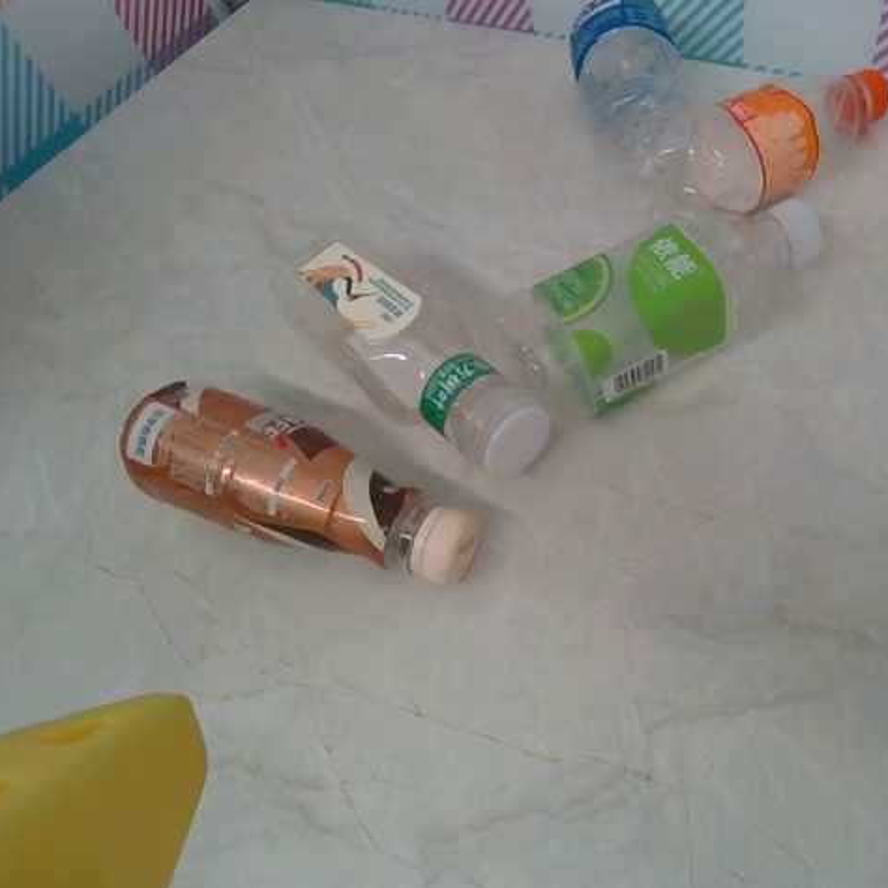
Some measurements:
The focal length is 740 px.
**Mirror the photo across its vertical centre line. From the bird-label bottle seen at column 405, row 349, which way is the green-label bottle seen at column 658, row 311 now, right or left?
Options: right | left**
left

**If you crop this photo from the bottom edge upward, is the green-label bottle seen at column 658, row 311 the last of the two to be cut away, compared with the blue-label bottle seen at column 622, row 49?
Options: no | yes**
no

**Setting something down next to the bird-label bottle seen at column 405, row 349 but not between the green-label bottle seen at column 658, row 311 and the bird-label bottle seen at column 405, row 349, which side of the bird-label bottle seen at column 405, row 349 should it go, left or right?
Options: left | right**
left

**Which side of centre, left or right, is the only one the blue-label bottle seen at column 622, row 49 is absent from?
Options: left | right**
left

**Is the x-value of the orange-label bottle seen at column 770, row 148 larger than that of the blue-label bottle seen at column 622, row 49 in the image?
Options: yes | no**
yes

